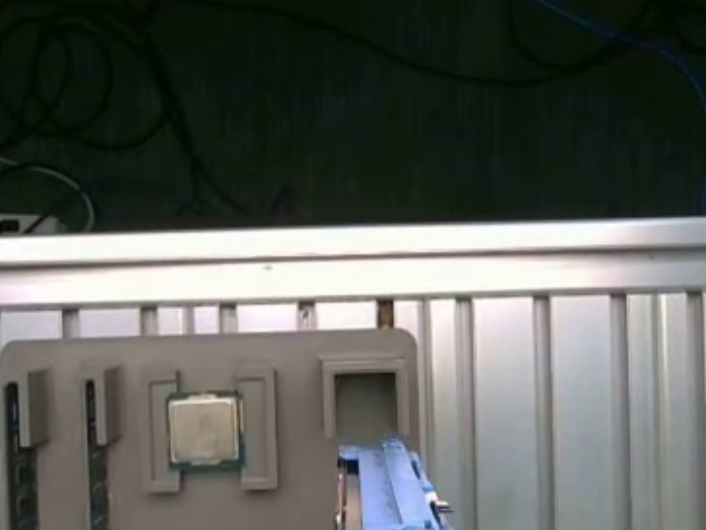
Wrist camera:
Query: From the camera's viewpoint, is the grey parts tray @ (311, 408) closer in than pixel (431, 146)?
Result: yep
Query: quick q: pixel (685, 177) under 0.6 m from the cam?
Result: nope
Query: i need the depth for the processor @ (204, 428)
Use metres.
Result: 0.365 m, roughly.
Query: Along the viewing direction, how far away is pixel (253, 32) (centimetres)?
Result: It's about 126.6 cm away.
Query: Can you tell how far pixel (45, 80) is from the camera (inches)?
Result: Approximately 49.4 in.
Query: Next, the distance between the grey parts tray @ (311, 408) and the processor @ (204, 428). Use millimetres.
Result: About 53 mm apart.
